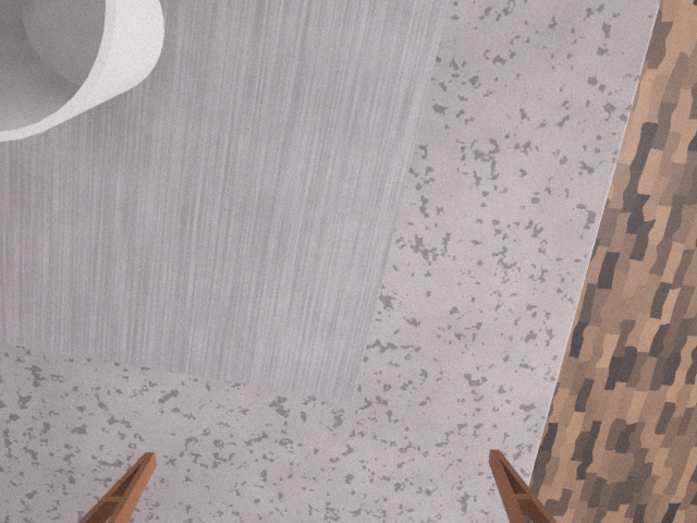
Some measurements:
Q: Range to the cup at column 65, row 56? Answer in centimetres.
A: 23 cm.
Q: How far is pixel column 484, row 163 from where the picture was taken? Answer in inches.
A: 10 in.
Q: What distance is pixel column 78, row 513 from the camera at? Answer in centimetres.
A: 32 cm.
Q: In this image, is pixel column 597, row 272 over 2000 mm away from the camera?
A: No.
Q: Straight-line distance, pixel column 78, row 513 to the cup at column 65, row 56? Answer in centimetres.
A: 27 cm.
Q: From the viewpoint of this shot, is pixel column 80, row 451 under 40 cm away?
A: Yes.
